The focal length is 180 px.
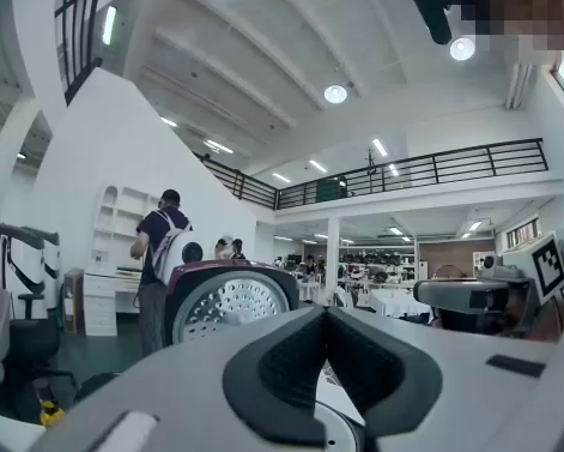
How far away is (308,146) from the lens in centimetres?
609.9

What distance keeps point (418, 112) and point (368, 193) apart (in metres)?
2.739

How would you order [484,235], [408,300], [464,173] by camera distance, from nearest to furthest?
[408,300] → [464,173] → [484,235]

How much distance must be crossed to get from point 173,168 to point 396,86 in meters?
6.047

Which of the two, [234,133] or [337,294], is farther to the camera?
[234,133]

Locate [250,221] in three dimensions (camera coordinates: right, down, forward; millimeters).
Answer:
(-675, -102, 3960)

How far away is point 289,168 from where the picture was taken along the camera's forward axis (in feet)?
26.377

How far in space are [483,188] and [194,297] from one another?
4.428m

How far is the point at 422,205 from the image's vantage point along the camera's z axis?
3051 mm

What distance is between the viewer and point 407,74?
314.1 cm

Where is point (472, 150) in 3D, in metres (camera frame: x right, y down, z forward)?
(4.069, -1.671, 2.396)

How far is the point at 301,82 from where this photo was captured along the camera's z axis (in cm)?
444.3

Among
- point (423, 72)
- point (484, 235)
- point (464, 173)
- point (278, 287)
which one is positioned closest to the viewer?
point (278, 287)

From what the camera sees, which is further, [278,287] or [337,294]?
[337,294]

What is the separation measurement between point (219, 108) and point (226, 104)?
276 mm

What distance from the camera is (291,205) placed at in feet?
20.476

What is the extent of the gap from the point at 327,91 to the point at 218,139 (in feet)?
16.936

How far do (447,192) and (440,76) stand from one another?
3.408 metres

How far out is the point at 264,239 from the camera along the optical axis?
7409mm

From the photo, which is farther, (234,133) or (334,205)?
(234,133)

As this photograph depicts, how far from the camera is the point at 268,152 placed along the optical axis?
749.4cm

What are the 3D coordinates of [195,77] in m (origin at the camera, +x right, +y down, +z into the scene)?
(-2.791, -4.322, 4.379)

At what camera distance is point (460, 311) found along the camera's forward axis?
122 mm
